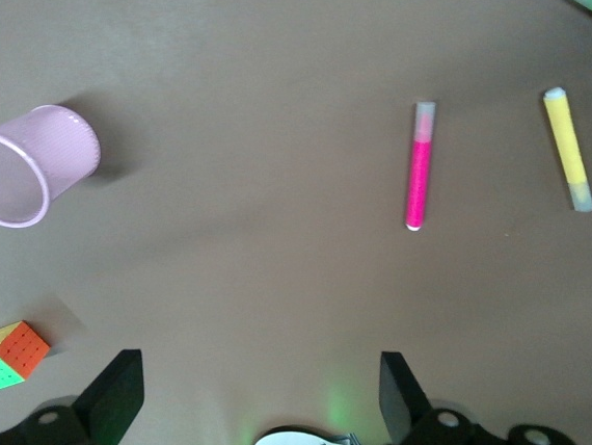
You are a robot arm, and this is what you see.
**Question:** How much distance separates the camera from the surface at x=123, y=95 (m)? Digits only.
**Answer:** 0.385

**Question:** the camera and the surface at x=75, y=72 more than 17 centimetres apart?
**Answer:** Yep.

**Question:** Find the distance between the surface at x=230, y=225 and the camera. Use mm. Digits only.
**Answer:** 451

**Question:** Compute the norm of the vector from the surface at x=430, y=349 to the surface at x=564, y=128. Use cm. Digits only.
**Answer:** 30.4

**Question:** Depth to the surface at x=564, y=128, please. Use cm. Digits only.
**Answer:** 36.0

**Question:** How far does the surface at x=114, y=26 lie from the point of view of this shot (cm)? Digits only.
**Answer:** 35.4

